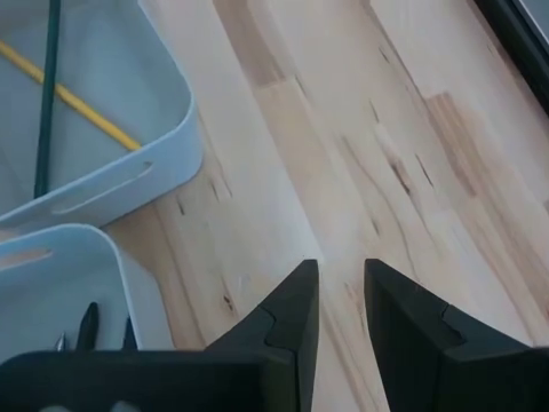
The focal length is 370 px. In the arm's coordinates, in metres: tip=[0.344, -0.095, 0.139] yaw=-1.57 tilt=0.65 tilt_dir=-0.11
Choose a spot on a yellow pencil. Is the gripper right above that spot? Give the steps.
Yellow pencil: at (5, 50)
Spot straight below the gripper: (301, 297)
Offset right in the image ≈ -0.231 m
Offset up in the image ≈ 0.182 m
Image right, in the arm's axes = (cos(yaw), sin(yaw)) = (cos(-1.57), sin(-1.57)) = (0.001, -1.000)
Image up, in the arm's axes = (-sin(yaw), cos(yaw)) = (1.000, 0.001)
Move = offset right × image right + offset up × image up = -0.231 × (0.001, -1.000) + 0.182 × (1.000, 0.001) = (0.182, 0.231) m
Target = tip + move = (0.344, -0.095) + (0.182, 0.231) = (0.526, 0.136) m
Distance to move = √(0.182² + 0.231²) = 0.294 m
Lined up (within 0.02 m)? 0.294 ≥ 0.02, so no
